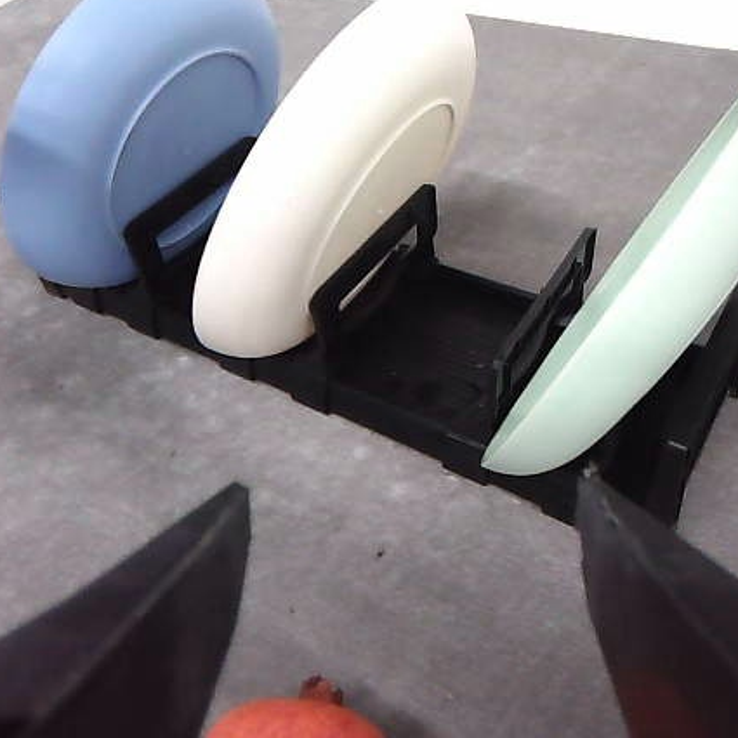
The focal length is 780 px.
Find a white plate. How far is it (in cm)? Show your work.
Location: (367, 125)
Opposite edges: (198, 336), (462, 14)
Size in the image = √((462 - 198)² + (336 - 14)²) = 416 px
Physical size ≈ 18.3 cm
Distance from the camera = focal length · physical size / size in the image = 780 · 18.3 / 416 = 34.3 cm
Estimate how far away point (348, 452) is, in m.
0.388
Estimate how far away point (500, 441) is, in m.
0.281
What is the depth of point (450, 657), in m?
0.310
